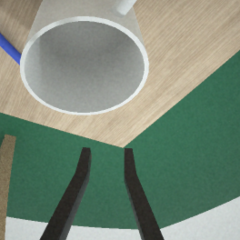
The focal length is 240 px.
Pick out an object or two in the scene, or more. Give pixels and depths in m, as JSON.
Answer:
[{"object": "mug", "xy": [88, 49], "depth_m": 0.227}]

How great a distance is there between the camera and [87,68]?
0.740ft

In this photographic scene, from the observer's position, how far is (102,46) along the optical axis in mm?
226

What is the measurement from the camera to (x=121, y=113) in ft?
1.04

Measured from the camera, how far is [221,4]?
19.7 centimetres

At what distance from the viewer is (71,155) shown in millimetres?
2236

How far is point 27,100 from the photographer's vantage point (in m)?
0.28

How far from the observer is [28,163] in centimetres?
230.1

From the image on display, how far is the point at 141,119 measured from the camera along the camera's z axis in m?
0.33

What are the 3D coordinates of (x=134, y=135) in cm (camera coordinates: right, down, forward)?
(2.3, 2.4, 36.3)
